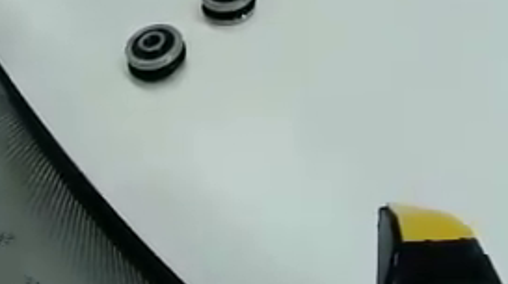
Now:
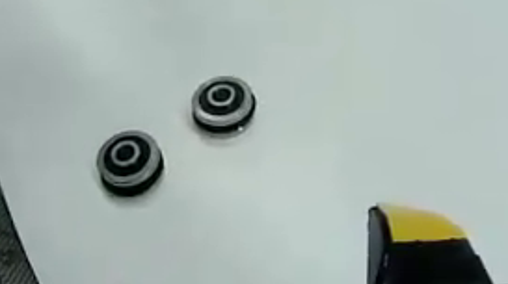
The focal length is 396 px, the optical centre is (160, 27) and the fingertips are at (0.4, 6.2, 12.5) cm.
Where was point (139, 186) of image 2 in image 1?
[165, 69]
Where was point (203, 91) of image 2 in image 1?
out of view
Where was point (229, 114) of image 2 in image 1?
[234, 1]
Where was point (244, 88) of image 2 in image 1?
out of view
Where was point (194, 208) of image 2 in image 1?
[214, 90]
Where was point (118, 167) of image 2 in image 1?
[145, 53]
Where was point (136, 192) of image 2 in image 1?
[163, 75]
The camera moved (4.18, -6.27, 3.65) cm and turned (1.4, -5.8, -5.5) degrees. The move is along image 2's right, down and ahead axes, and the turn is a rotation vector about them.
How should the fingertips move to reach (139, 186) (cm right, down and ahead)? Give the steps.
Match in image 1: (165, 69)
Lens distortion: too large to triangulate
Depth by eye ≈ 22.8 cm
Right of the camera ≈ -1.3 cm
Down from the camera ≈ 9.8 cm
From the fingertips = (right, down, depth) - fingertips = (-1.3, 9.8, 22.8) - (0.4, 6.2, 12.5) = (-1.7, 3.6, 10.3) cm
Would closing now pinch that exact spot? no
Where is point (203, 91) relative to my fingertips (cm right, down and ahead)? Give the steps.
Match in image 1: out of view, so can't triangulate
Depth by eye ≈ 26.9 cm
Right of the camera ≈ 3.0 cm
Down from the camera ≈ 4.5 cm
From the fingertips = (right, down, depth) - fingertips = (3.0, 4.5, 26.9) - (0.4, 6.2, 12.5) = (2.6, -1.7, 14.4) cm
Would closing now pinch that exact spot? no
